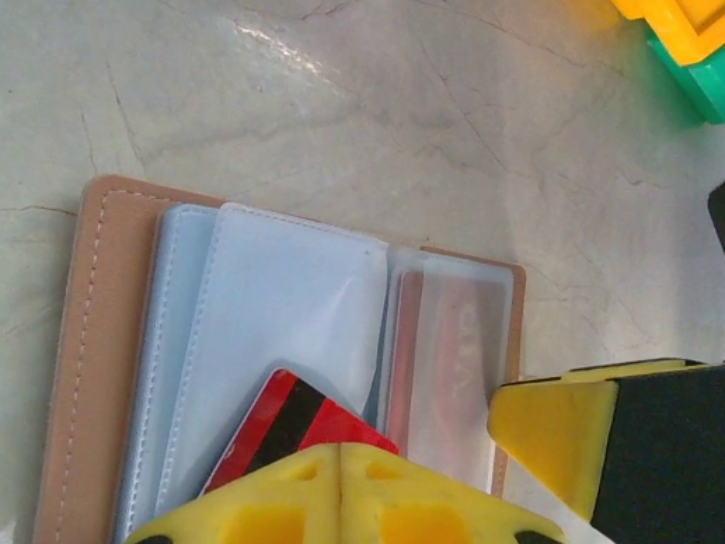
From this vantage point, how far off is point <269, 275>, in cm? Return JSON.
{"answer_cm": 12.1}

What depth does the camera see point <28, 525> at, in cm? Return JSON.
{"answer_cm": 10.5}

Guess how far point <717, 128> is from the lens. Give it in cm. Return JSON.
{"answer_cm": 35.4}

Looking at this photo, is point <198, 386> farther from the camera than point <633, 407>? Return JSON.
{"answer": false}

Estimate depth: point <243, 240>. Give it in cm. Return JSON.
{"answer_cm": 11.6}

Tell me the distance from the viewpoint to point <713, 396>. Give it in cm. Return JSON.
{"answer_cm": 13.1}

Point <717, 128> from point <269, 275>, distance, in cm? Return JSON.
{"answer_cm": 34.9}

